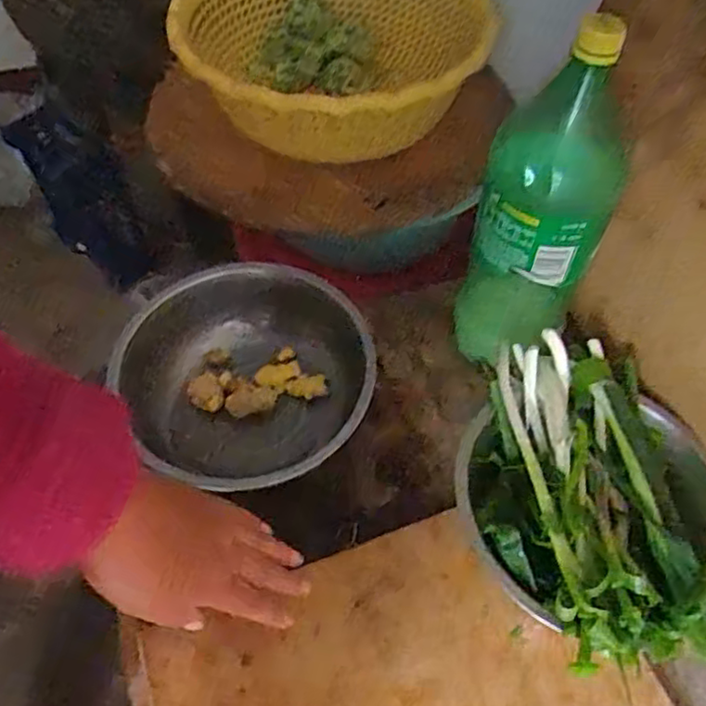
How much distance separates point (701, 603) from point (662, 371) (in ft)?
0.798

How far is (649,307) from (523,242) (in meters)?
0.167

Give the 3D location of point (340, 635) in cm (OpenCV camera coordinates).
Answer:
(-1.0, 21.6, 51.2)

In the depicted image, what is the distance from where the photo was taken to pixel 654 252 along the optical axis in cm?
58.1

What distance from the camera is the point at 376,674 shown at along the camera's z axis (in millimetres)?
497

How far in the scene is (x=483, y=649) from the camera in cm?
50.7

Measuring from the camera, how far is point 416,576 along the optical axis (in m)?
0.532

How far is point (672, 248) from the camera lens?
1.849 ft

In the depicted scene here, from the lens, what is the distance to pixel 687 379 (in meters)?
0.587

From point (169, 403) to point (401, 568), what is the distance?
0.922 ft

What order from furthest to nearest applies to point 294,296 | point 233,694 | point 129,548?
point 294,296
point 233,694
point 129,548

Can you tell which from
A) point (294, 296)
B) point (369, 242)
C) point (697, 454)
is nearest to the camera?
point (697, 454)

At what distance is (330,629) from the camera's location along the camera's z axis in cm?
51.4

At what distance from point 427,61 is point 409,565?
75.0 centimetres

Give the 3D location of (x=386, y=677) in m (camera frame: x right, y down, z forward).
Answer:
(0.025, 0.241, 0.496)

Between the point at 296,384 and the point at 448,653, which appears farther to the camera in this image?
the point at 296,384

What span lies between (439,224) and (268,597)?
0.454 m

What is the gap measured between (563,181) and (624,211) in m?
0.135

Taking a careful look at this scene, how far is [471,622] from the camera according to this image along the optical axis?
516 mm

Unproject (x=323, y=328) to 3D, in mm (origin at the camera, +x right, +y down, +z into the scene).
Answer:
(-29, -24, 674)

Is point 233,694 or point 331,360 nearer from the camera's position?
point 233,694

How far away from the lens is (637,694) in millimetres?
474

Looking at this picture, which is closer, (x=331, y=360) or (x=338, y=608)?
(x=338, y=608)
